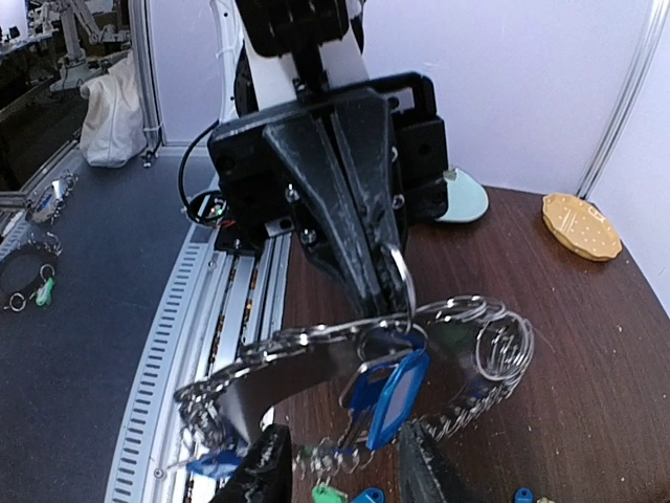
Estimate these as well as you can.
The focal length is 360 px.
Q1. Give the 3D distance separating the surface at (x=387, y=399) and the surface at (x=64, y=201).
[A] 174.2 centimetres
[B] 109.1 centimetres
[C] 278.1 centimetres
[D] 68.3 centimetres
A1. D

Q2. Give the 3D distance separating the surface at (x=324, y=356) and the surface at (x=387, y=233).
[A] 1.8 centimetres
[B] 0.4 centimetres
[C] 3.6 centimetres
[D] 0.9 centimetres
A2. C

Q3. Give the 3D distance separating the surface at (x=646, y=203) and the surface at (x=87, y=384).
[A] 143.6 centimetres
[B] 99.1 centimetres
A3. B

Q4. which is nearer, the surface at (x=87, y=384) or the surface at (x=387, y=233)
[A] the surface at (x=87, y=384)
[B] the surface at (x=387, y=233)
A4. B

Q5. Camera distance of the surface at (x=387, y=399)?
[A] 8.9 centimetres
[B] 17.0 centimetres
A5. A

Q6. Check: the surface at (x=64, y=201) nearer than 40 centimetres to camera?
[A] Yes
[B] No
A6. B

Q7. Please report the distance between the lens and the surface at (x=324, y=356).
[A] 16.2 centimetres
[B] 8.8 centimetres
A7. B

